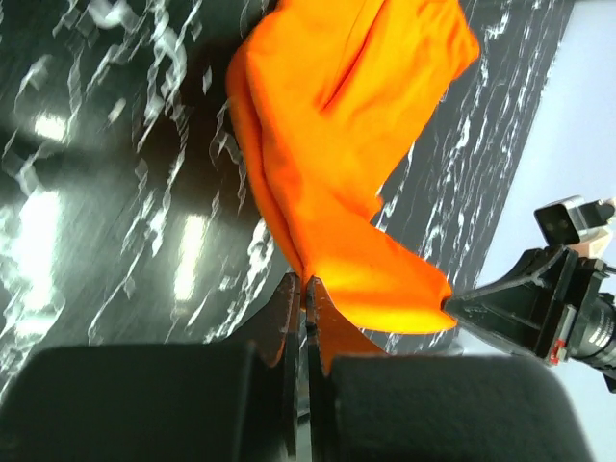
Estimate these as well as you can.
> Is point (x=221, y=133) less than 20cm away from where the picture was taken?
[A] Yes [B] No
B
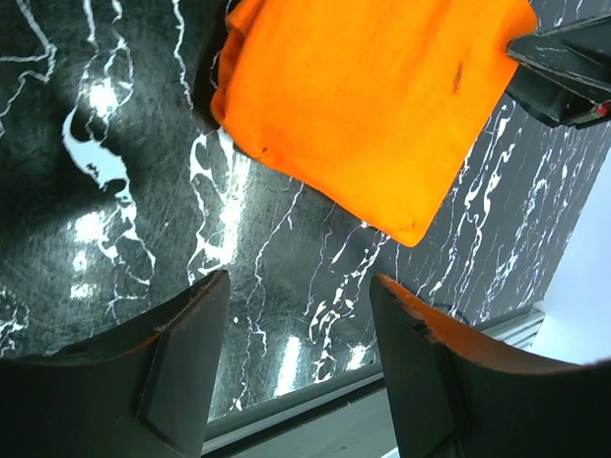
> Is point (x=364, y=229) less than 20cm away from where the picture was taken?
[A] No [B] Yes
A
